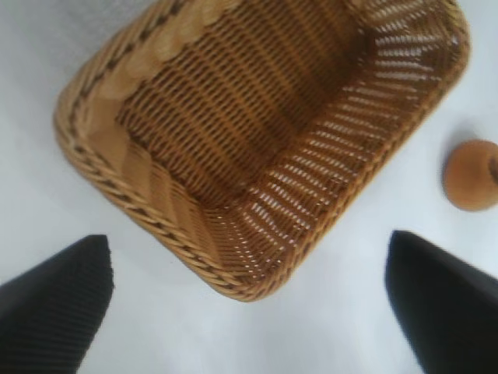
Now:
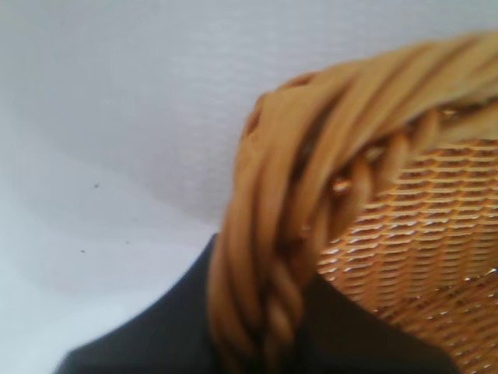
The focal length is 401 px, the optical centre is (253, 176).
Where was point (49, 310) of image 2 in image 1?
[70, 166]
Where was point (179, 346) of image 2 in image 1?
on the gripper
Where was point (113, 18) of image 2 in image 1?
out of view
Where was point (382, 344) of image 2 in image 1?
on the gripper
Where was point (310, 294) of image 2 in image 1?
on the gripper
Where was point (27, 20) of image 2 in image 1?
out of view
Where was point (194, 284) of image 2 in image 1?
on the gripper
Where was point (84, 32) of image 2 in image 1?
out of view
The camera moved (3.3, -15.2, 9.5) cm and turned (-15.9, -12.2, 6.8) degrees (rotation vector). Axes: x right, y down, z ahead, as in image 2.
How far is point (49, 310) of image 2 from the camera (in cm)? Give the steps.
Match in image 1: (70, 166)
Lens distortion: small
Corrected for the turn = (70, 166) rotated by (15.9, 12.2, -6.8) degrees = (154, 72)
Shift in y = 72 - 310 = -238 px
Pixels from centre = 72 - 176 = -104 px
Depth = (focal length × move down - pixels from centre × move ahead) / shift = (401 × (-15.2) - (-104) × 9.5) / (-238) = (-6095.2 - (-988)) / (-238) = -5107.2 / (-238) = 21.5 cm
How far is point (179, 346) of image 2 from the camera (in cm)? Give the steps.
Match in image 1: it moves with the camera, so can't triangulate
Depth ≈ 6.0 cm
